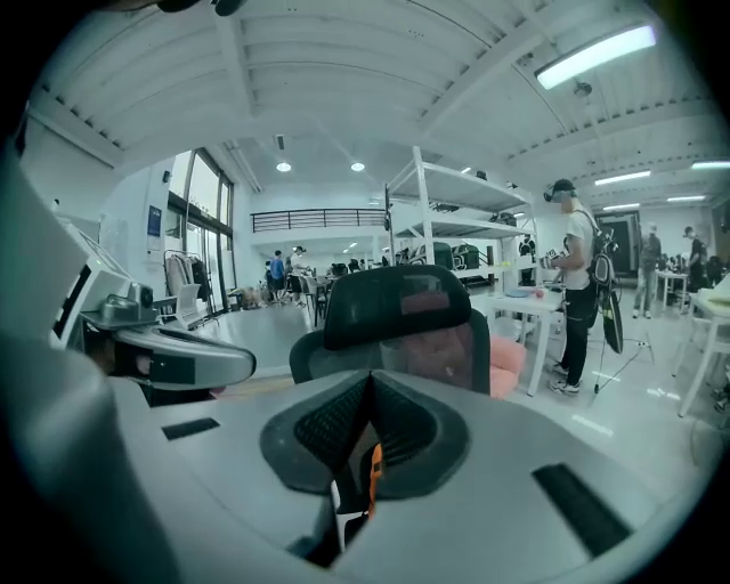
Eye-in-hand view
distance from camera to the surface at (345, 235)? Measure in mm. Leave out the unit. 7155
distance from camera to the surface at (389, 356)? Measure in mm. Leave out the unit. 408
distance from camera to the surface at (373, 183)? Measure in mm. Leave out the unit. 7263
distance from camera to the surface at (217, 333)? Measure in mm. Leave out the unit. 2577
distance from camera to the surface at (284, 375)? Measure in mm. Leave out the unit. 1426
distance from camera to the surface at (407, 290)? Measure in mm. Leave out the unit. 405
